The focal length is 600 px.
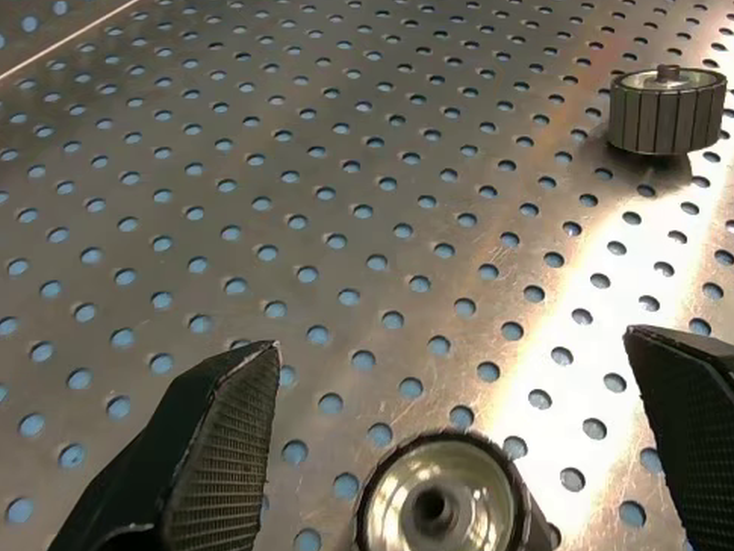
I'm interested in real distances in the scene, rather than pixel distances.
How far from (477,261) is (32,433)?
0.150 m

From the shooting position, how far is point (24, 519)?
6.48 inches

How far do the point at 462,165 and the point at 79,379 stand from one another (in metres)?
0.157

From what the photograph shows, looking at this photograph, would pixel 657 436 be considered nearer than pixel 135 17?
Yes

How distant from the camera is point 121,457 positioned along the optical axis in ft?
0.237

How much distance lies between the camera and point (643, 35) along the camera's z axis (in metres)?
0.295

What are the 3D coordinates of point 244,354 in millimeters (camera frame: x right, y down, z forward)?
(-20, 13, 97)

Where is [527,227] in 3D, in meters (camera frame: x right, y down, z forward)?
(0.060, -0.017, 0.219)

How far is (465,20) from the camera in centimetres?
30.7

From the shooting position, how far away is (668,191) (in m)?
0.227

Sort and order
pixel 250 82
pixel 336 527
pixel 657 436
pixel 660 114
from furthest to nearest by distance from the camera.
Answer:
pixel 250 82 > pixel 660 114 > pixel 336 527 > pixel 657 436

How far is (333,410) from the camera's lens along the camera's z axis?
17.9 cm

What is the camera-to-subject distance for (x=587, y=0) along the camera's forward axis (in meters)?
0.317

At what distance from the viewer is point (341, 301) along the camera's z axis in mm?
202

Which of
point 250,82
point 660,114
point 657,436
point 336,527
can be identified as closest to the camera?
point 657,436

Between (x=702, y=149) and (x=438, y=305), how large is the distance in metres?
0.126

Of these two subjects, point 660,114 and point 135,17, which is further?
point 135,17

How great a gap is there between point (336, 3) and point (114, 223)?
17.4cm

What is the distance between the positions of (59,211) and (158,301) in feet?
0.203

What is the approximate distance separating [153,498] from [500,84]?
25.1 centimetres

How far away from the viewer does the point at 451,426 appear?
17.4 centimetres

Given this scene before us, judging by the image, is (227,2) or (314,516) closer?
(314,516)

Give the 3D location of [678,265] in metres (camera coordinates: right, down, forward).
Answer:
(0.111, -0.003, 0.205)
